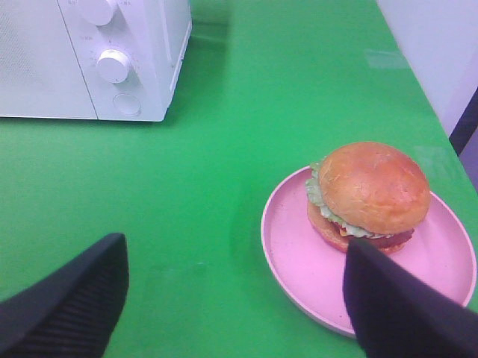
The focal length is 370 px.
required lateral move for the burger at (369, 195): right
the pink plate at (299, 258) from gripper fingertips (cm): 27.4
